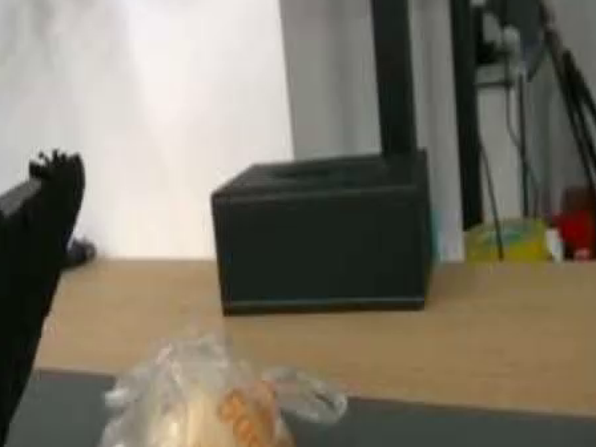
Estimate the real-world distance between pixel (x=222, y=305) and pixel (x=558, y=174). 93.4 in
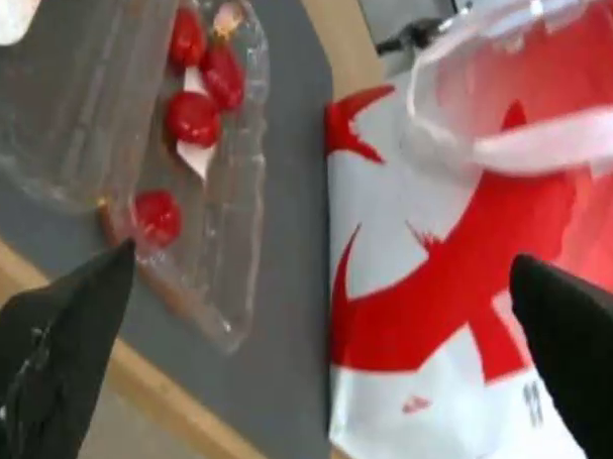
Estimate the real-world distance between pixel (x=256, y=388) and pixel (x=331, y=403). 4.0 in
